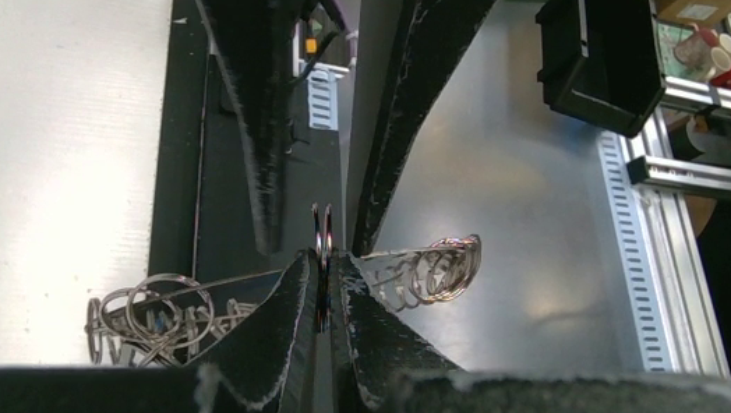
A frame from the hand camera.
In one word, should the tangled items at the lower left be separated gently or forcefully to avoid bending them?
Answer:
Gently
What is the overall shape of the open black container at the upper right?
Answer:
Rectangular and box-like
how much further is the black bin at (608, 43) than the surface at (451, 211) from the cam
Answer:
Approx. 17.0 cm.
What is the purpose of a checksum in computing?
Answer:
A checksum is used to detect errors in stored or transmitted data.
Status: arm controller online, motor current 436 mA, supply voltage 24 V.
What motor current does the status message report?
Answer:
The reported motor current is 436 mA.
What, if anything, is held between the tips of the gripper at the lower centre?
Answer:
Thin, shiny metal rings
